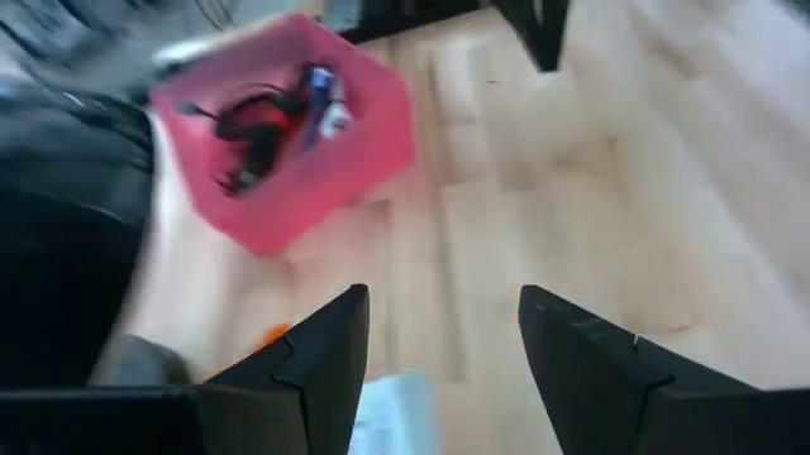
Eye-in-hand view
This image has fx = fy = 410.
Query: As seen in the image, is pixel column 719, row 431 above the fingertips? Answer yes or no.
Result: no
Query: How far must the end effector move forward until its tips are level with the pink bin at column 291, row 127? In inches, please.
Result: 13.5 inches
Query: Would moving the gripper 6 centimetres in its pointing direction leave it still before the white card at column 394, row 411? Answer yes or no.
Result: yes
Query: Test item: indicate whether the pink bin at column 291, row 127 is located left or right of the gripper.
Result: left
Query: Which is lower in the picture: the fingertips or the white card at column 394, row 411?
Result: the white card at column 394, row 411
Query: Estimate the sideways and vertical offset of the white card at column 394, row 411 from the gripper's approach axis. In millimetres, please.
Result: left 19 millimetres, down 130 millimetres
